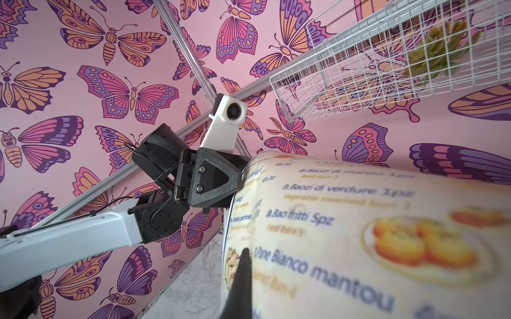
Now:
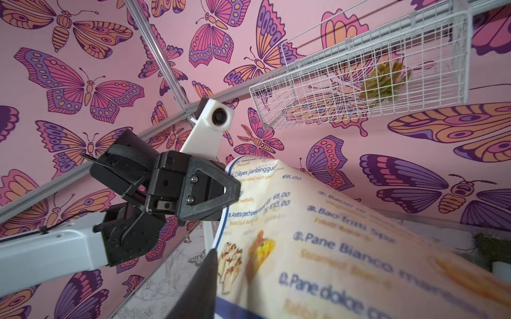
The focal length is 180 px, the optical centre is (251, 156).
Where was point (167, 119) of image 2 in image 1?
[199, 117]
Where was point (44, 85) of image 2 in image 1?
[99, 95]
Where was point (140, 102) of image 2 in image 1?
[175, 103]
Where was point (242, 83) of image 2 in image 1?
[268, 74]
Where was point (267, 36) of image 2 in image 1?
[292, 18]
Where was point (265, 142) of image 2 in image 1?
[295, 134]
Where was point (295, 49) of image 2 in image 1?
[324, 28]
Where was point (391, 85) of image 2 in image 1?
[446, 54]
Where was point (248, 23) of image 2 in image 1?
[271, 8]
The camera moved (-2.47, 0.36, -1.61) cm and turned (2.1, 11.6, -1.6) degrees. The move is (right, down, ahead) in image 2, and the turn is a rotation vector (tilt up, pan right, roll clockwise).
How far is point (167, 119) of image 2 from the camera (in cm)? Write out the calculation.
Same point in image 1: (199, 117)
Lens distortion: small
Without the rotation = (199, 117) rotated by (-2.1, -11.6, 1.6) degrees = (158, 119)
Disparity in x = 158 - 167 = -9 px, too small to triangulate
Depth ~ 71.9 cm
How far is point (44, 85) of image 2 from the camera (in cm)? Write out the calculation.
Same point in image 1: (99, 95)
Lens distortion: small
Without the rotation = (99, 95) rotated by (-2.1, -11.6, 1.6) degrees = (28, 83)
Disparity in x = 28 - 44 = -16 px
Pixels from centre = 28 - 251 = -223 px
Depth = (focal length * move right - pixels from centre * move ahead) / disparity = (180 * (-2.47) - (-223) * (-1.61)) / (-16) = (-444.6 - 359.03) / (-16) = -803.63 / (-16) = 50.2 cm
